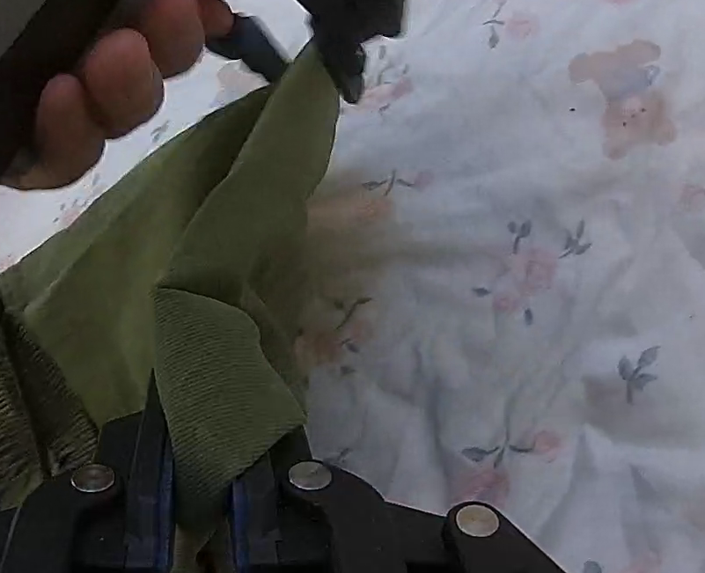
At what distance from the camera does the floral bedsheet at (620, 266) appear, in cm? 20.3
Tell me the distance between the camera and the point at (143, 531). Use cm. 7.3
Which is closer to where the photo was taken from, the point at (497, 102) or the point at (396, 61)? point at (497, 102)
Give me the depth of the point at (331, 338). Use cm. 24.3
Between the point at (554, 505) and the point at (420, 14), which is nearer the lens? point at (554, 505)
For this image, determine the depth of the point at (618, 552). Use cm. 16.4
